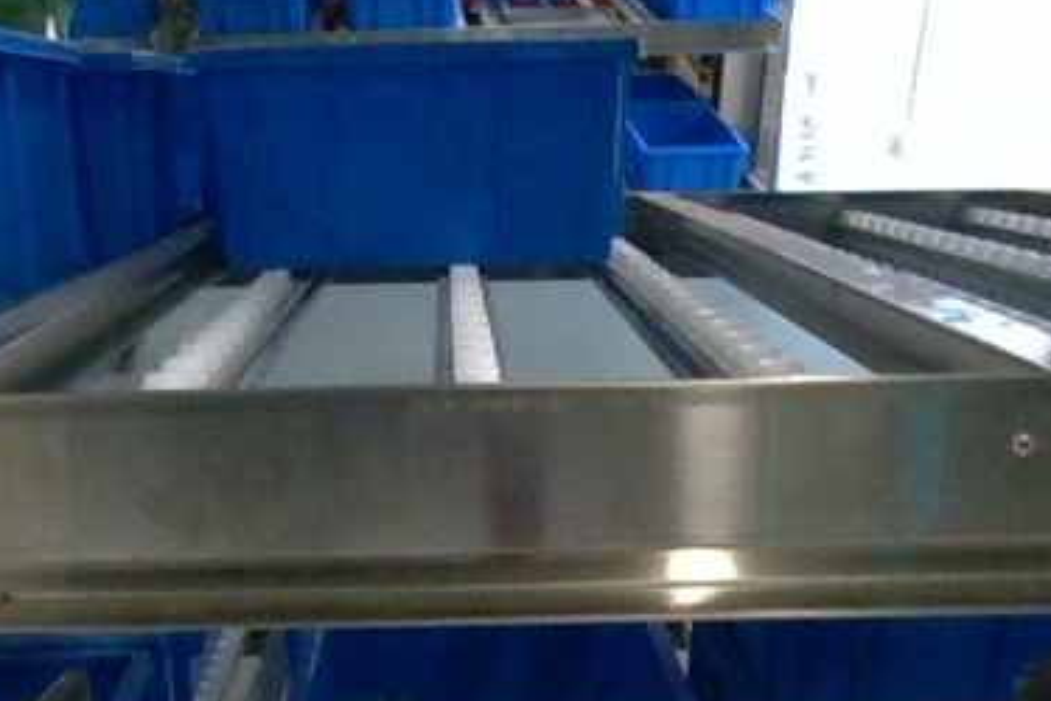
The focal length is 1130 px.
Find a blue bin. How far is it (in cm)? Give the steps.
Location: (475, 150)
Edge pixels: (216, 159), (617, 149)
Size in pixels = √((617 − 216)² + (159 − 149)²) = 401 px
Physical size ≈ 31.7 cm
Distance from the camera = focal length × physical size / size in pixels = 1130 × 31.7 / 401 = 89.3 cm
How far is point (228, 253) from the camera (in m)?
0.925
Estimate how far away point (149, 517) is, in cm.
43.2
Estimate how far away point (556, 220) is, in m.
0.916
